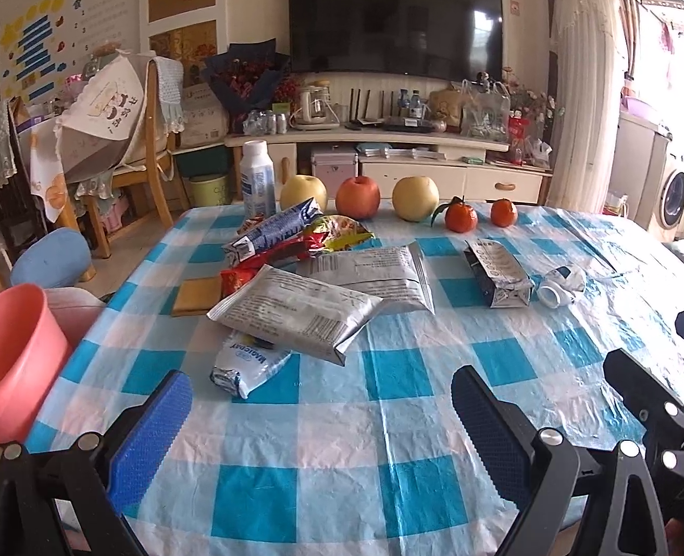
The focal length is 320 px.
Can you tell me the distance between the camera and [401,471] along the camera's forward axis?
0.636 ft

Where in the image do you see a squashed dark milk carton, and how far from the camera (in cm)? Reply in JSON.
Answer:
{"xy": [497, 273], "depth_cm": 36.0}

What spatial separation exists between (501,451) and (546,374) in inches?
9.95

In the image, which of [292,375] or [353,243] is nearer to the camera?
[292,375]

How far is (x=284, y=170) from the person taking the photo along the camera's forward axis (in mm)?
1465

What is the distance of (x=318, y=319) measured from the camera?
273 millimetres

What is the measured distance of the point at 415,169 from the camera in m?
1.511

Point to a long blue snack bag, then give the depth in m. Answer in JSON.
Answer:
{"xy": [273, 232], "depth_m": 0.382}

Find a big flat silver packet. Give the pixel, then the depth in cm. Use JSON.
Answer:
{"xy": [294, 315], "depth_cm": 28.0}

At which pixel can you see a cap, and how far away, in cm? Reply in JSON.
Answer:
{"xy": [255, 148], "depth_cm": 47.7}

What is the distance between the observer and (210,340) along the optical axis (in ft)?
0.979

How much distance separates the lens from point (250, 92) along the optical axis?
4.218 feet

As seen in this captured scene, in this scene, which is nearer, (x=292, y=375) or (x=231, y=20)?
(x=292, y=375)

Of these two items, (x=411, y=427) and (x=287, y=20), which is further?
(x=287, y=20)

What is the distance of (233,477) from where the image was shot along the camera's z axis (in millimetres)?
185

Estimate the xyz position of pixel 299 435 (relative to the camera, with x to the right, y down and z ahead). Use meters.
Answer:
(-0.031, 0.118, 0.219)

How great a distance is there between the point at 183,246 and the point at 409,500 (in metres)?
0.460

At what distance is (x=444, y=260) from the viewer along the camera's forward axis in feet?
1.434

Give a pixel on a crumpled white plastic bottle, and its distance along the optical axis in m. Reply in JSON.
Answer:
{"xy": [562, 286], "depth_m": 0.353}

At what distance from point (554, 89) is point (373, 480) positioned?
2268 millimetres

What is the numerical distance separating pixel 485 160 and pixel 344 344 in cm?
167.5

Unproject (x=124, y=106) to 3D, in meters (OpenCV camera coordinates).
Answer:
(-0.857, -0.693, 0.924)
